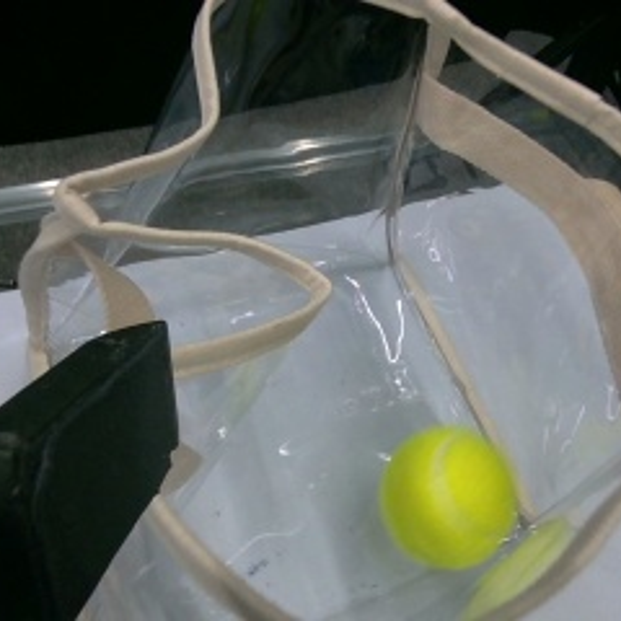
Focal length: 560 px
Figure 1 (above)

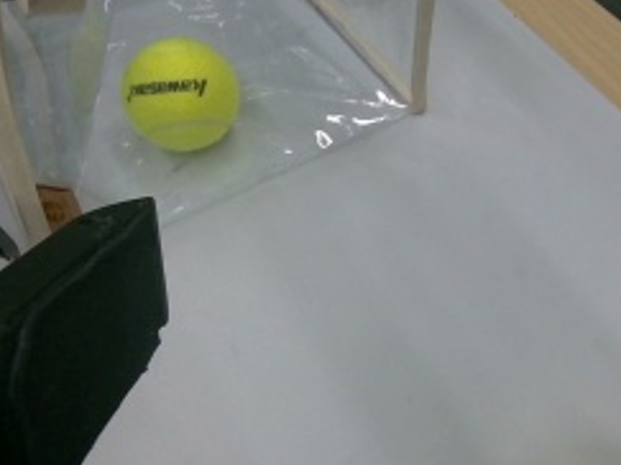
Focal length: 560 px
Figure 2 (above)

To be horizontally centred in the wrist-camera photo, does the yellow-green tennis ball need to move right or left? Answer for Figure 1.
left
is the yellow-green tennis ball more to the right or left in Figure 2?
left
